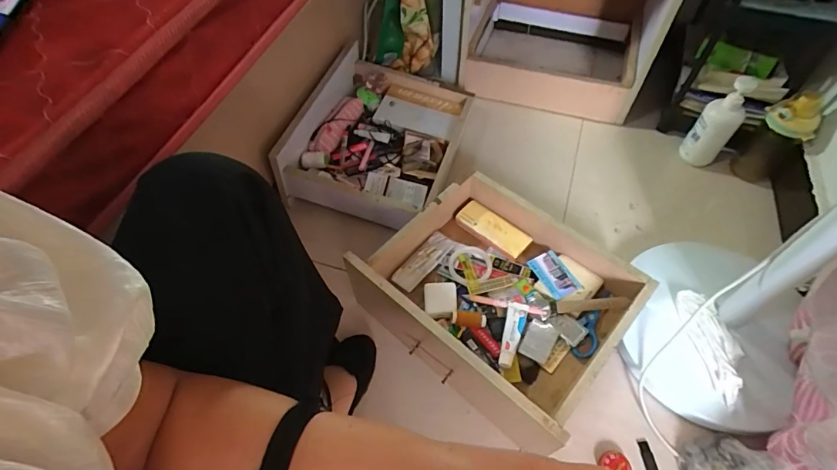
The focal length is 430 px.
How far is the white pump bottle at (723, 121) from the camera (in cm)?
91.7
